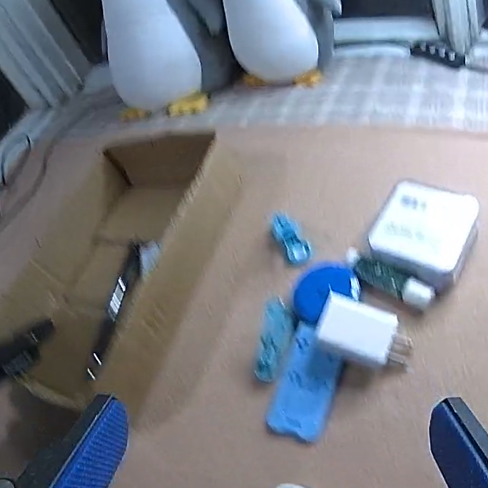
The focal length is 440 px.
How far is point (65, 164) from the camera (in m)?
0.59
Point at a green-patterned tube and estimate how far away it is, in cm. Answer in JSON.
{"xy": [389, 279], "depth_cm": 30.0}
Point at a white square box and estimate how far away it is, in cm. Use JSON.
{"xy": [425, 232], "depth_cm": 29.8}
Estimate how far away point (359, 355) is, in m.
0.27
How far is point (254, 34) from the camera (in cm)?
44.8
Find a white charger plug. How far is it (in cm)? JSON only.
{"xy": [359, 332], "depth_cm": 27.0}
